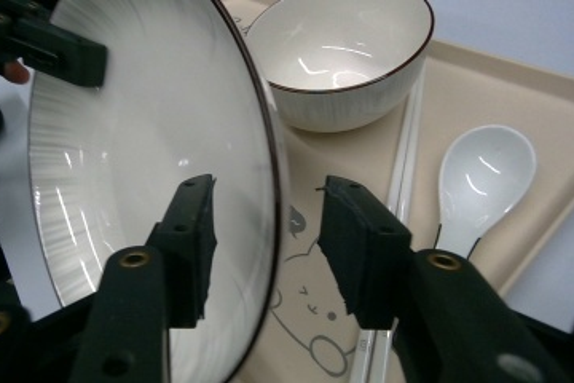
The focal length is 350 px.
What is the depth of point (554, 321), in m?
0.158
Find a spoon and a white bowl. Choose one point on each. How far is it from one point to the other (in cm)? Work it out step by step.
Spoon: pixel (488, 165), depth ≈ 18.9 cm
White bowl: pixel (115, 126), depth ≈ 19.9 cm
Offset in the image plane ≈ 20.9 cm
Depth offset = 19.9 − 18.9 = 1.0 cm
Straight-line distance = √(offset in the image plane² + depth offset²) = √(20.9² + 1.0²) = 20.9 cm
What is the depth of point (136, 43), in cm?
16.9
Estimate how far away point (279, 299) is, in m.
0.196
